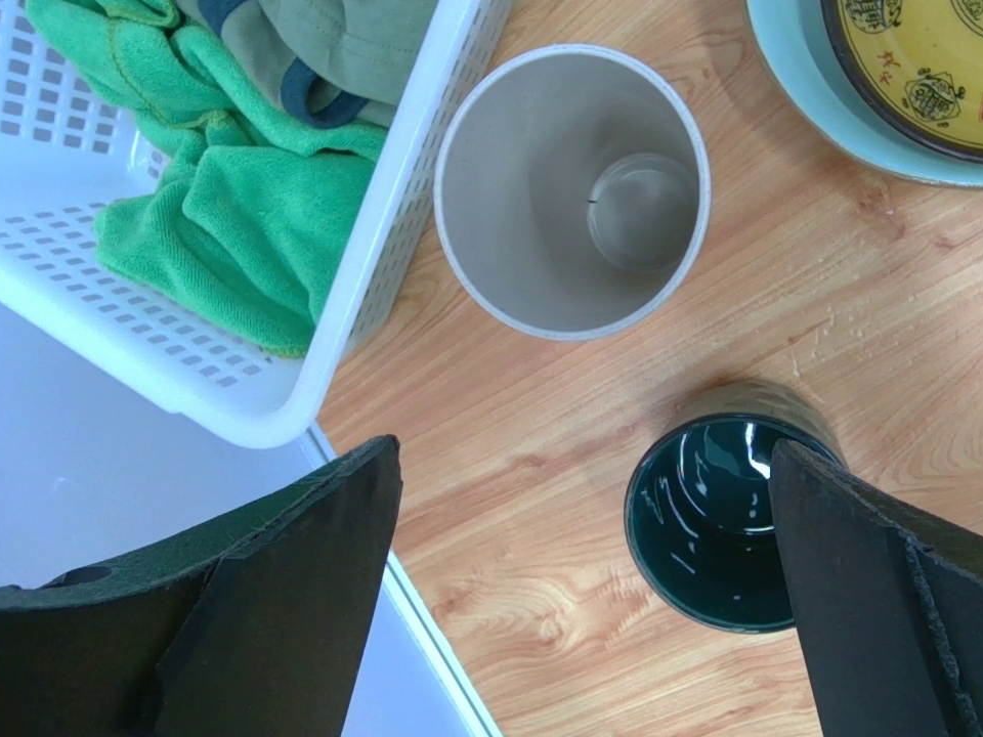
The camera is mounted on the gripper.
closer object to fingertips the beige tumbler @ (571, 187) vs the white lattice basket @ (34, 152) ... The beige tumbler.
